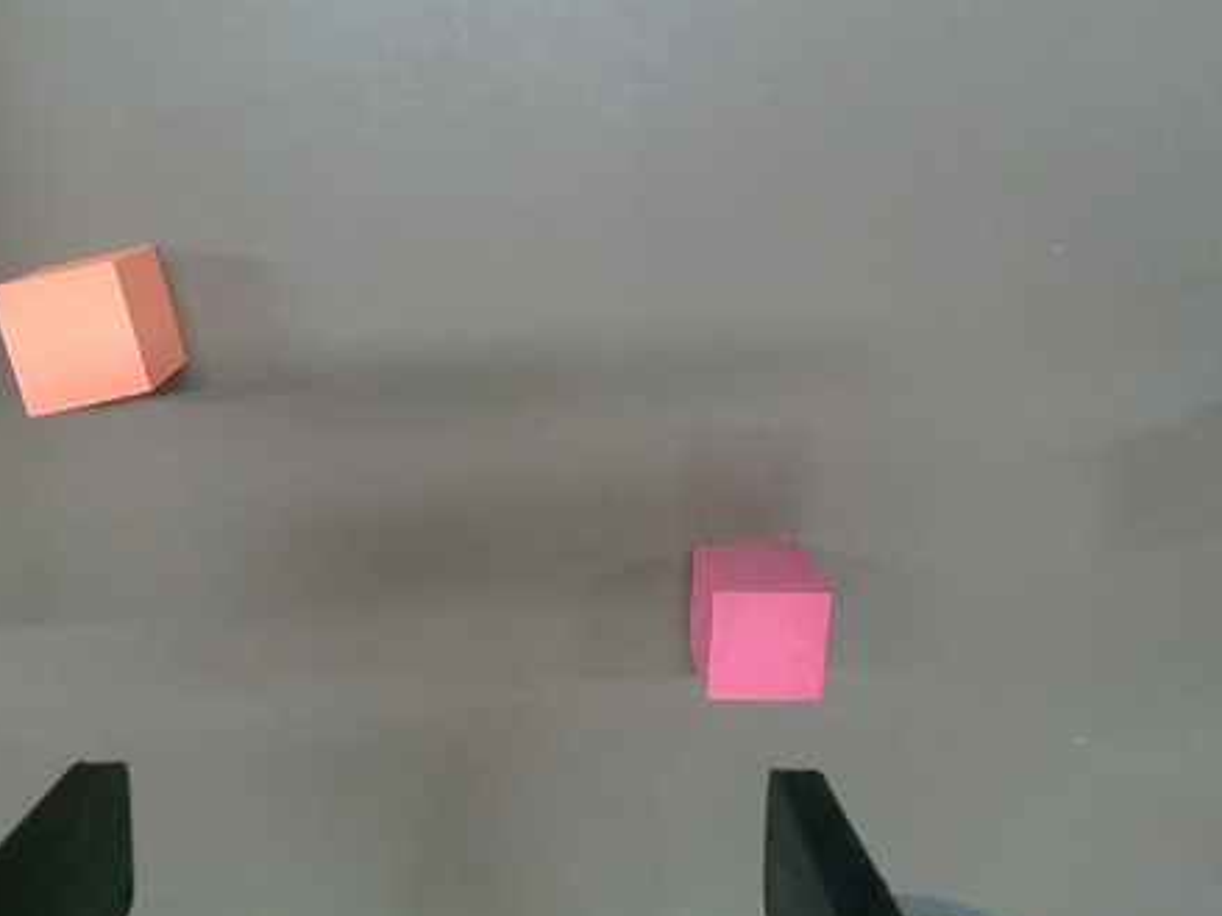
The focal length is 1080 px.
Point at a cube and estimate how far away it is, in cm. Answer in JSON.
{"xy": [87, 329], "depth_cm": 48.6}
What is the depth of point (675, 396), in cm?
56.1
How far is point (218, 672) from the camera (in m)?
0.597
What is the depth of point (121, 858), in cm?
15.2
